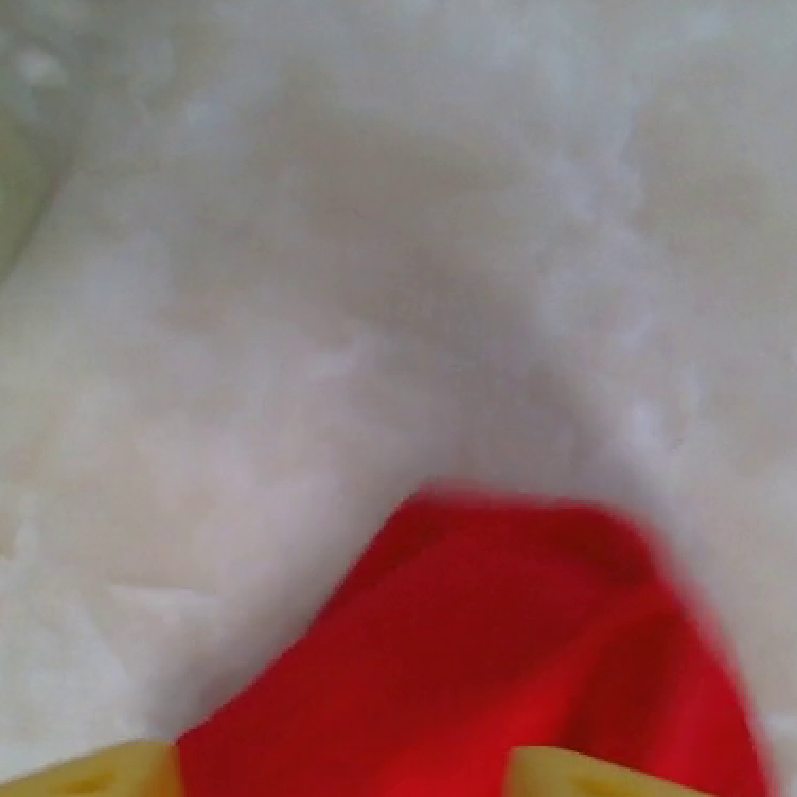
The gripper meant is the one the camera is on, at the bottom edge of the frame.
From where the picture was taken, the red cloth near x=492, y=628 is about 15 cm away.
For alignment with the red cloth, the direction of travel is right.
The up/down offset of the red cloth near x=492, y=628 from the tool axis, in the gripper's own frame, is 2 cm down.
